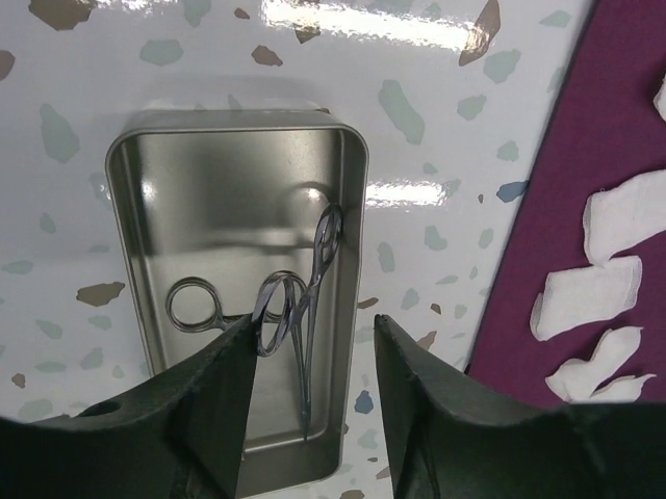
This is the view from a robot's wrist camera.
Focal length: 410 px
The segment joining the surface at 247,305 and the surface at 390,133 has a length of 4.1 inches.
Between the surface at 247,305 and the surface at 29,149, the more distant from the lens is the surface at 247,305.
The range from the camera to the surface at 390,133 is 6.9 inches.
